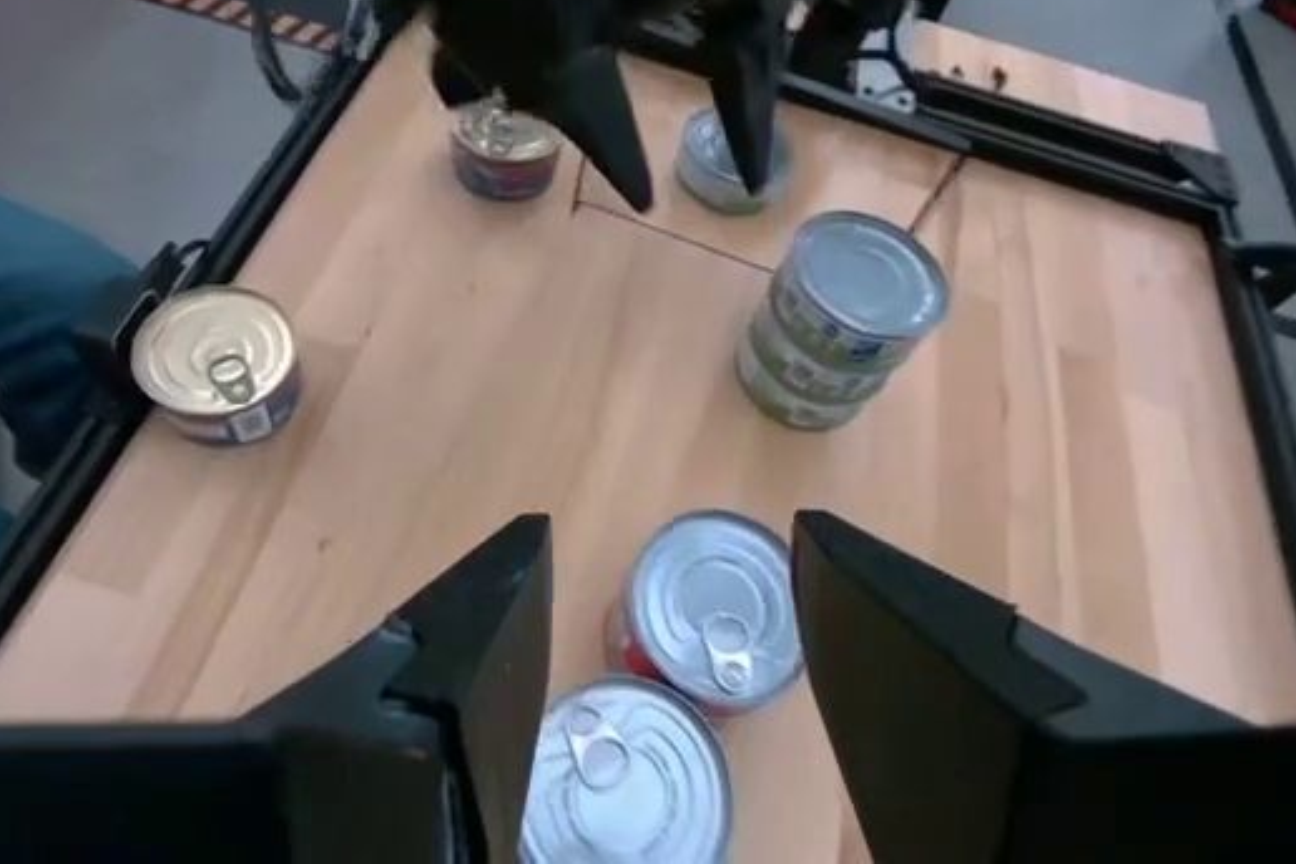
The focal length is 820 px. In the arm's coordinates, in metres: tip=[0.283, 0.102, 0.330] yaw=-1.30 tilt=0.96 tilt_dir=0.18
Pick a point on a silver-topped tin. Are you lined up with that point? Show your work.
Silver-topped tin: at (702, 616)
Going straight down, the gripper lands at: (513, 846)
Gap right in the image ≈ 0.069 m
Gap up in the image ≈ 0.077 m
Image right, in the arm's axes = (cos(yaw), sin(yaw)) = (cos(-1.30), sin(-1.30)) = (0.267, -0.964)
Image up, in the arm's axes = (-sin(yaw), cos(yaw)) = (0.964, 0.267)
Move = gap right · image right + gap up · image up = 0.069 · (0.267, -0.964) + 0.077 · (0.964, 0.267) = (0.093, -0.046) m
Goal = tip + move = (0.283, 0.102) + (0.093, -0.046) = (0.376, 0.056) m
Distance to move = √(0.093² + (-0.046)²) = 0.104 m
Lined up (within 0.02 m)? 0.104 ≥ 0.02, so no
